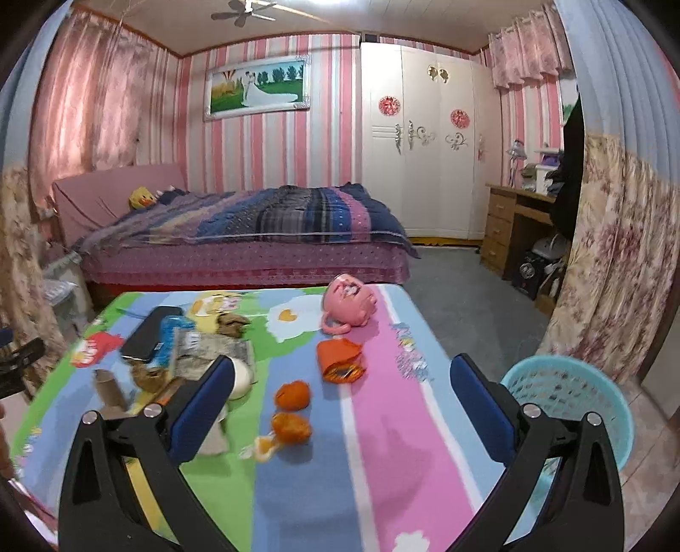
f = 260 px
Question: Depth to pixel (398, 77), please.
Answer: Roughly 1961 mm

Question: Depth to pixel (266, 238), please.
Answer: Roughly 1140 mm

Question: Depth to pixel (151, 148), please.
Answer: Roughly 2124 mm

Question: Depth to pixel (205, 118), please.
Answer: Roughly 2484 mm

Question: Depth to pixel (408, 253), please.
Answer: Roughly 1164 mm

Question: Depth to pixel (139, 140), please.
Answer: Roughly 1864 mm

